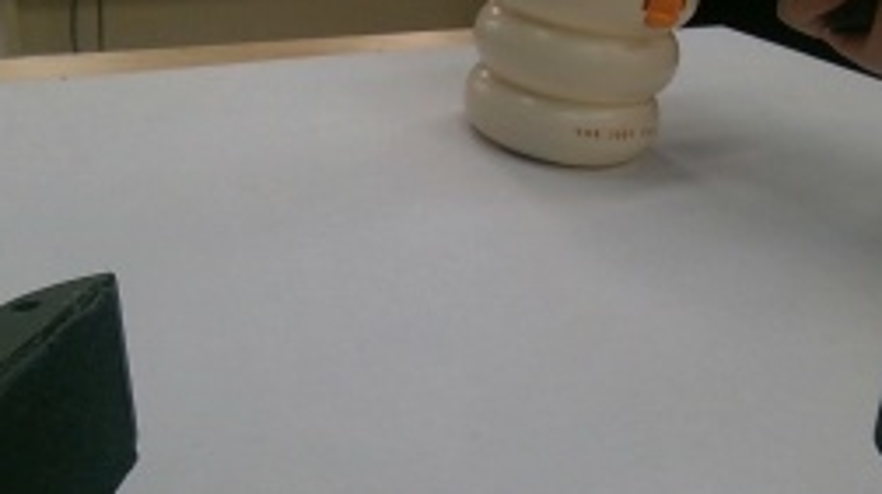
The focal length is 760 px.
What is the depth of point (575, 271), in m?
0.29
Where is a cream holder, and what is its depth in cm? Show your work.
Location: (575, 40)
Edge pixels: (477, 26), (674, 74)
Apparent size = √((674 - 477)² + (74 - 26)²) = 203 px
Actual size ≈ 9.8 cm
Depth = focal length · actual size / apparent size = 760 · 9.8 / 203 = 36.7 cm
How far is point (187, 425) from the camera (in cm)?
19.7
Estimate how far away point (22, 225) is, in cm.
26.8
